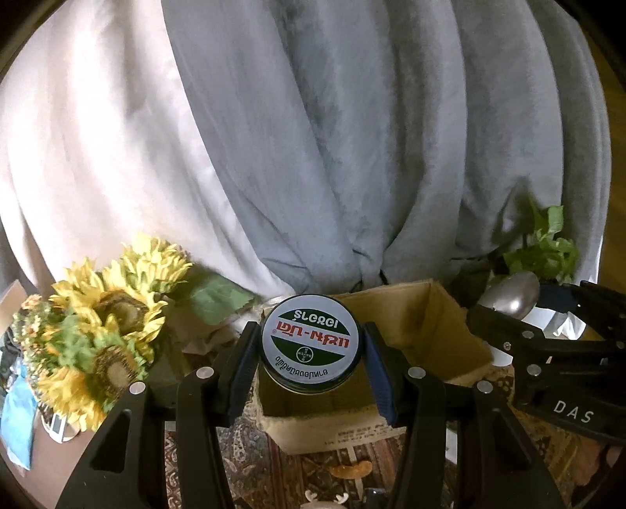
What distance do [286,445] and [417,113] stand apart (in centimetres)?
39.2

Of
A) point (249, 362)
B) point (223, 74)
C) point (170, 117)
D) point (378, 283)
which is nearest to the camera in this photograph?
point (249, 362)

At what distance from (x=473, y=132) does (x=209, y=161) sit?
38.8cm

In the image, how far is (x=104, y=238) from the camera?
25.3 cm

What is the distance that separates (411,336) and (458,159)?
266mm

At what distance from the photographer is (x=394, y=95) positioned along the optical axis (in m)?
0.227

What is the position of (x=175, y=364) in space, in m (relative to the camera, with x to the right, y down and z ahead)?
(-0.161, 0.118, 0.240)

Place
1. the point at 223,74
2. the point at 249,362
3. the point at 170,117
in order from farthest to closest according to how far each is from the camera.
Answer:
the point at 170,117 → the point at 223,74 → the point at 249,362

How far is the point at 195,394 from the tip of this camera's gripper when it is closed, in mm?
79

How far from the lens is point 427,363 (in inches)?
12.56

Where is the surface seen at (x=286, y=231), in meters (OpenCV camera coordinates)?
(-0.028, -0.043, 0.295)

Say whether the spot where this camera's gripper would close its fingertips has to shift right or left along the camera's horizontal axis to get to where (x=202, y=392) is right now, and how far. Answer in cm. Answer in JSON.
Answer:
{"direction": "left", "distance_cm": 3.3}

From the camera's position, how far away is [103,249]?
0.256 metres

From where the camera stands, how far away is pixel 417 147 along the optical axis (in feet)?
0.759

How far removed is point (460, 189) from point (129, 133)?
1.289 feet

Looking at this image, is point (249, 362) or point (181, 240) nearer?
point (249, 362)

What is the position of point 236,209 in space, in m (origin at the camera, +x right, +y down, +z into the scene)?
(-0.111, -0.086, 0.346)

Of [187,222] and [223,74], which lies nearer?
[223,74]

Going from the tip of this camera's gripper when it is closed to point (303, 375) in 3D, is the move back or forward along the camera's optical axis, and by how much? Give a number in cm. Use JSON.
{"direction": "back", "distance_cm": 4.2}

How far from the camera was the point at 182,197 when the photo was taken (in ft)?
0.840

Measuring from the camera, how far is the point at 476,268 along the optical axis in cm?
40.0

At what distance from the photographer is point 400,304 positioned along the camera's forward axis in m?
0.302

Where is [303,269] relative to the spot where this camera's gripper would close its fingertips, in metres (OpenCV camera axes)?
(-0.010, -0.030, 0.266)

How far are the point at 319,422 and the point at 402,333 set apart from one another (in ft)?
0.711

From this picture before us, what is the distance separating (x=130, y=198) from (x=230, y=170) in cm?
13.7

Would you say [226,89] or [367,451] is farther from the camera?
[367,451]

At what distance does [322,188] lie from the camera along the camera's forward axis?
24.8cm
